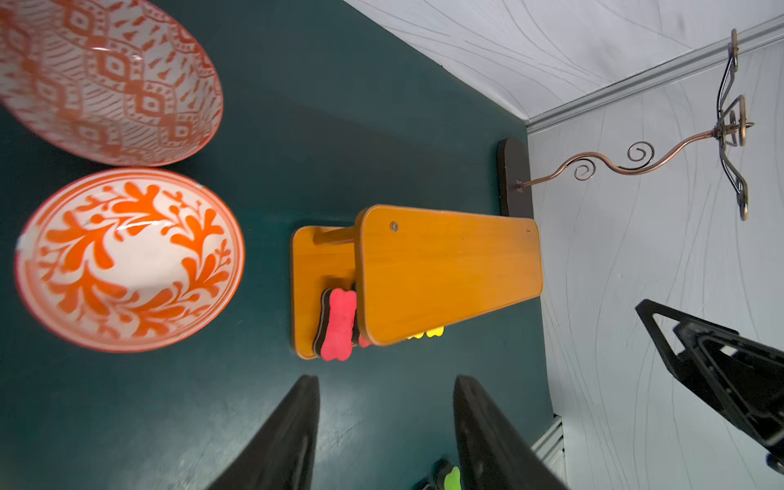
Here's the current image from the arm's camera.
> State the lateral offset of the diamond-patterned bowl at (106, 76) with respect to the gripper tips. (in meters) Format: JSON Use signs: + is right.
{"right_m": -0.217}
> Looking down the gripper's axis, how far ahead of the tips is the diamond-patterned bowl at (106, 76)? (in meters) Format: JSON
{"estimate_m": 0.180}
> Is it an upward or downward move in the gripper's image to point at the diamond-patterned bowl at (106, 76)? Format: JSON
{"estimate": "up"}
